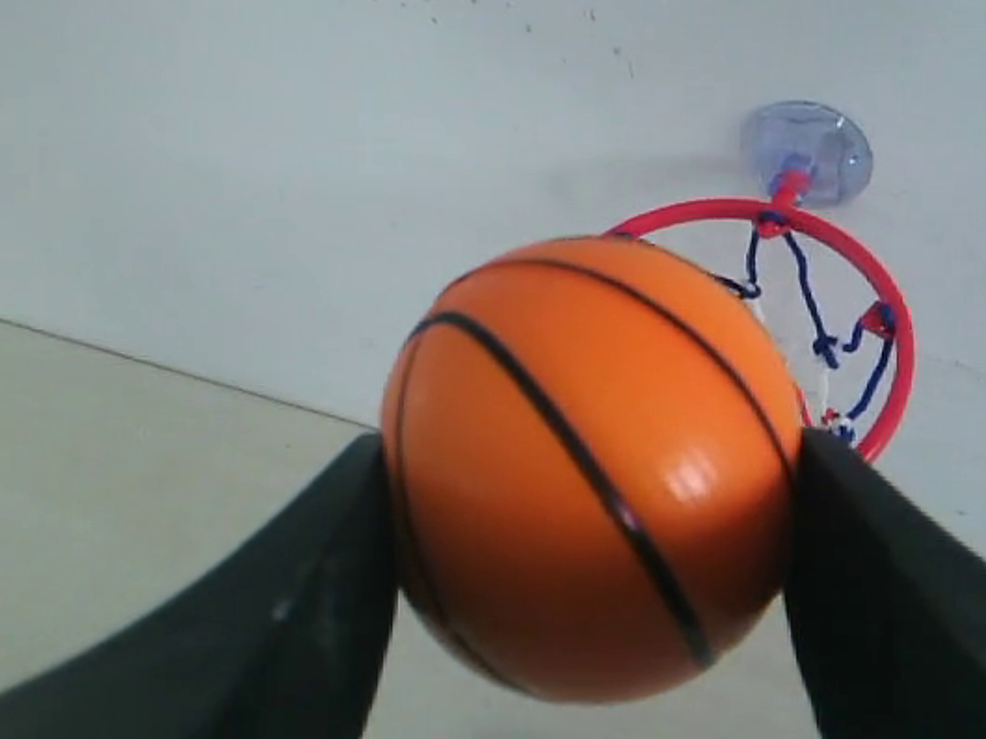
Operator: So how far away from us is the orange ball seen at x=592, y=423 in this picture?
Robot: 9.3 centimetres.
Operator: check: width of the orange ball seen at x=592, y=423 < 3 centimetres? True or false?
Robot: False.
